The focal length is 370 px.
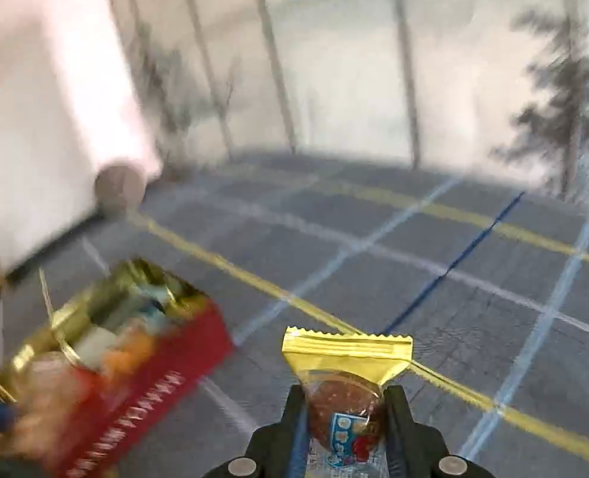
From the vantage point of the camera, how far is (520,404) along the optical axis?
0.711ft

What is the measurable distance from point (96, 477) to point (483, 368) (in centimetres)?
35.0

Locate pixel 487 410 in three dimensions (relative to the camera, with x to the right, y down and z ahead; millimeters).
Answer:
(141, 124, 223)

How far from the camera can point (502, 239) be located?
0.388 meters

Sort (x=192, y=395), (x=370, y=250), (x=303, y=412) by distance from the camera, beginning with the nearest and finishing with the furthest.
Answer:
1. (x=303, y=412)
2. (x=192, y=395)
3. (x=370, y=250)

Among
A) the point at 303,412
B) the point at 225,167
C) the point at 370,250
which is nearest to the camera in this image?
the point at 303,412

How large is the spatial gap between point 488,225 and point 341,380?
39.1cm

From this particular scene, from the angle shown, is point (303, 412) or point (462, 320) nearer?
point (303, 412)

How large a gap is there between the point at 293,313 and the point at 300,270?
7.4 cm

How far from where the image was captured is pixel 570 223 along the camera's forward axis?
37.9 centimetres

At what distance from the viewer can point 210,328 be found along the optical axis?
31.7 centimetres

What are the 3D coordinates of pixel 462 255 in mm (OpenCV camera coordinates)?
(186, 15, 381)

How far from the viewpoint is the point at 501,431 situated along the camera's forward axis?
0.205 meters

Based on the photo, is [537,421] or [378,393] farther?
[537,421]

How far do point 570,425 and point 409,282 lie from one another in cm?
21.6

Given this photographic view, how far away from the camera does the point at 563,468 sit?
0.162m

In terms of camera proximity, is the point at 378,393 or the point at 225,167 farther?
the point at 225,167

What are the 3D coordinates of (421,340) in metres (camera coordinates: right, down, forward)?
(0.110, 0.087, 0.300)

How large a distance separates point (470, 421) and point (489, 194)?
1.199 ft

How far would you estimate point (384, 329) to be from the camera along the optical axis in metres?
0.322

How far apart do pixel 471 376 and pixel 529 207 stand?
29.7cm

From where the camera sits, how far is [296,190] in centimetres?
63.7

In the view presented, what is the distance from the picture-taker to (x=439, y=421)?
0.754 feet
